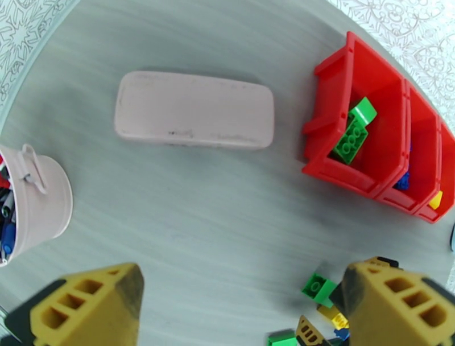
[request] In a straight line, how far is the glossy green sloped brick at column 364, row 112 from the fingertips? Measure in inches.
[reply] 11.4 in
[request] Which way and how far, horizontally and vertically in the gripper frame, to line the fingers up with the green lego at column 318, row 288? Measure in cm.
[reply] Right by 9.8 cm; down by 17.0 cm
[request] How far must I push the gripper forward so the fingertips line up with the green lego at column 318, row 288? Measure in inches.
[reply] 3.9 in
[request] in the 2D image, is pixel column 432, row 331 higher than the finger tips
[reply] No
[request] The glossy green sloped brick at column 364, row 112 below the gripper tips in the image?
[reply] No
